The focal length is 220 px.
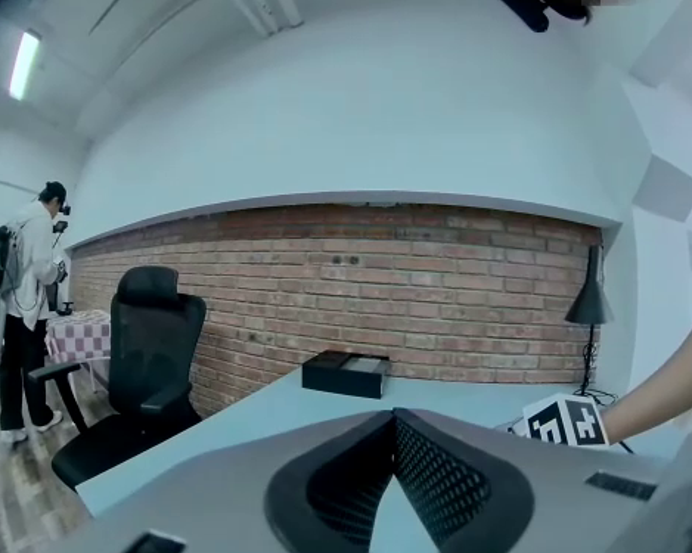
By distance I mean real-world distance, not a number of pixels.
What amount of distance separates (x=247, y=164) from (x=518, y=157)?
108.1 cm

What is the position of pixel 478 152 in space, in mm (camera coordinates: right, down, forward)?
(441, -452, 647)

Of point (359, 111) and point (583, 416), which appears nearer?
point (583, 416)

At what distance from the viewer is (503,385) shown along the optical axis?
0.618m

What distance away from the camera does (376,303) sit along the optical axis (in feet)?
2.711

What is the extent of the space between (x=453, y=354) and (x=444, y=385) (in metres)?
0.119

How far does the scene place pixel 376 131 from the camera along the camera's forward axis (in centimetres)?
76.7

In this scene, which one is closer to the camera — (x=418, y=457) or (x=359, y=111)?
(x=418, y=457)

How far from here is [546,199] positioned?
21.92 inches

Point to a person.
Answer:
[25, 303]

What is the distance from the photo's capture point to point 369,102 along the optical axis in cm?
79.7

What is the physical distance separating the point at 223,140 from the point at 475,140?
114.1cm

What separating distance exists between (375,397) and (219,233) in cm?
106.8

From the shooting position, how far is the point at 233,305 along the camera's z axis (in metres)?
1.030

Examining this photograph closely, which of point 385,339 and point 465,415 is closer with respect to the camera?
point 465,415

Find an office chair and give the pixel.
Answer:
(142, 369)

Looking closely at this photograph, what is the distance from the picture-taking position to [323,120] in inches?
33.26

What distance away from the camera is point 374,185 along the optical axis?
29.23 inches

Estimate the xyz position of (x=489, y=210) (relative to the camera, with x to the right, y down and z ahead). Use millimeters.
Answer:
(537, -272, 734)
